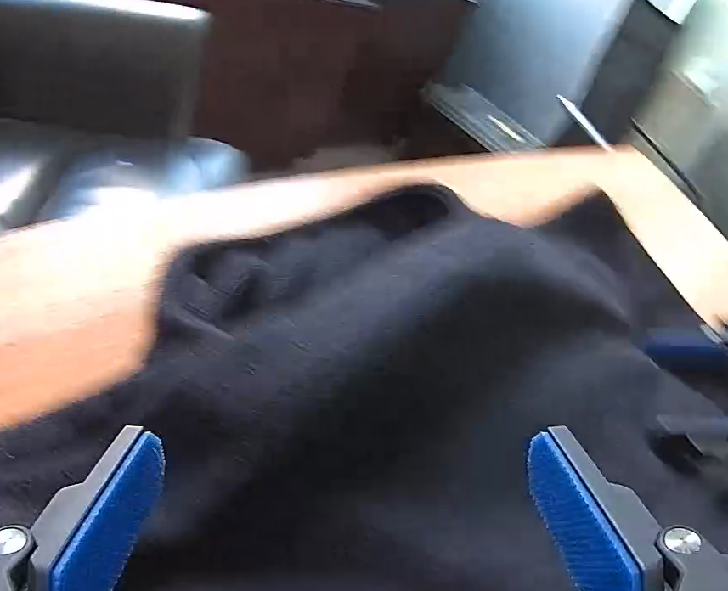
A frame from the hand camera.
measured depth of the spot at pixel [72, 540]	6.5 cm.
estimated 3D distance, the spot at pixel [72, 540] to the spot at pixel [711, 53]	195.7 cm.
the spot at pixel [288, 101] range from camera	122.1 cm.
